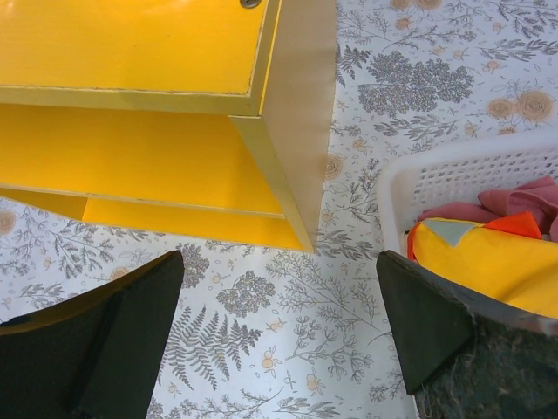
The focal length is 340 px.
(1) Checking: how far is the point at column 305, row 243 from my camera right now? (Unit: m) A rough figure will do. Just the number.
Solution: 0.36
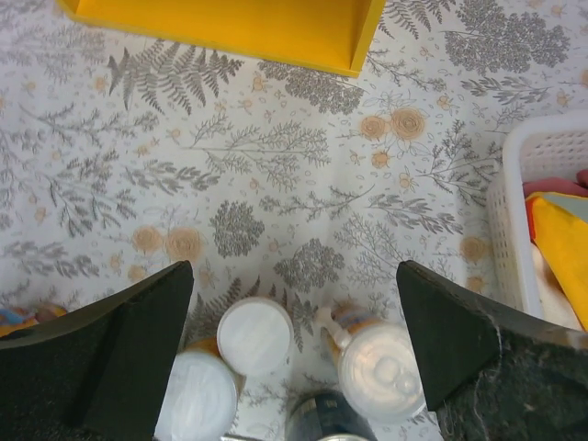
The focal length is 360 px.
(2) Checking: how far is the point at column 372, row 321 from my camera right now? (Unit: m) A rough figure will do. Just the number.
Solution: 0.27
